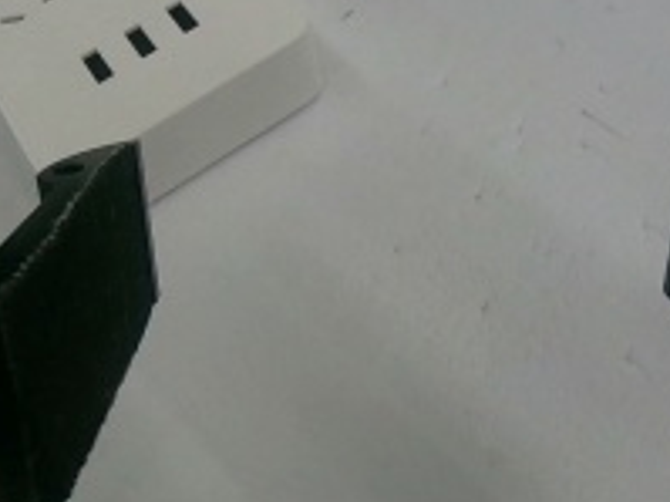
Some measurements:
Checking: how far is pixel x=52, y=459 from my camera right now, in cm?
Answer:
8.2 centimeters
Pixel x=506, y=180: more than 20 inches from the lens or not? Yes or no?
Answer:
no
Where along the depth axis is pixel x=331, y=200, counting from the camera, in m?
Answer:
0.213 meters
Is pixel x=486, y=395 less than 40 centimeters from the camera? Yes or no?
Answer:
yes
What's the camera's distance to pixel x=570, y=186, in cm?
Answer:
20.6 centimeters
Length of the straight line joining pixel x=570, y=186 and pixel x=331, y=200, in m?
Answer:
0.068 meters
